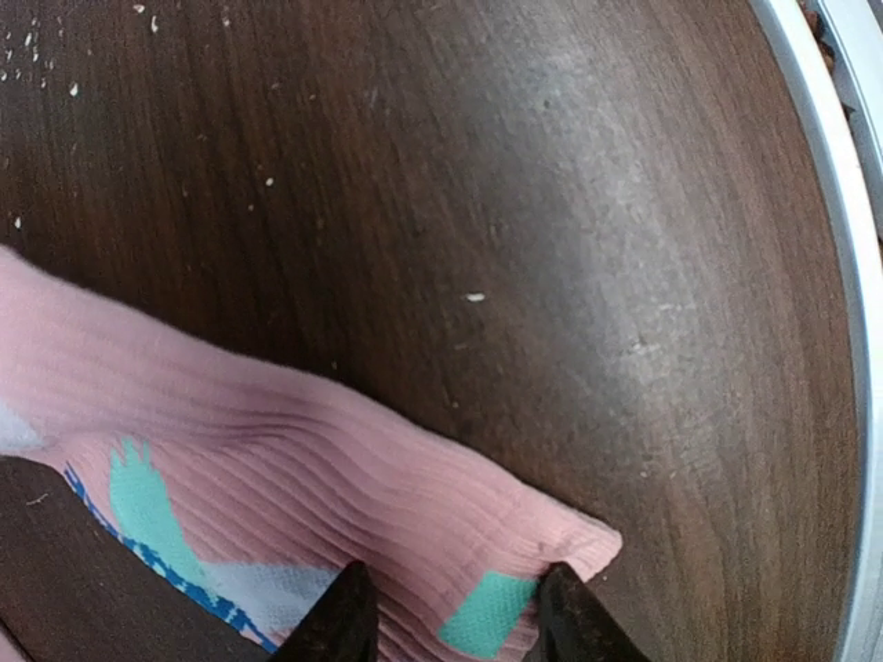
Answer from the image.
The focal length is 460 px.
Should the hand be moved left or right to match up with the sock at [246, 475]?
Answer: Looks like left.
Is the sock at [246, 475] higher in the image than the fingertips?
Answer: Yes.
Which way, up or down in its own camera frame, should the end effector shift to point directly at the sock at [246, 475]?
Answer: I'd say up.
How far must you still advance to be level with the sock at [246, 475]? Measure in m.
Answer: Roughly 0.009m ahead of the tips.
